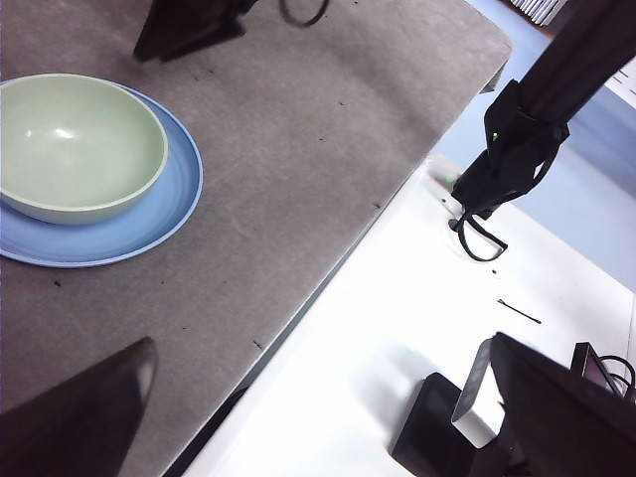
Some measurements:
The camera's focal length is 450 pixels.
The distance between the lens and the spot at [387, 82] is 26 inches.
The camera sees the spot at [127, 460] at a depth of 12 inches.
The black arm mount seen at [507, 149] sits 19 inches from the camera.
From the lens, the spot at [572, 458] is about 3 inches away.
The plate seen at [150, 213] lies at a distance from the bowl seen at [80, 139] of about 4 inches.
The distance between the lens and the spot at [187, 191] is 16 inches.
The estimated depth of the bowl seen at [80, 139] from the camera is 16 inches.
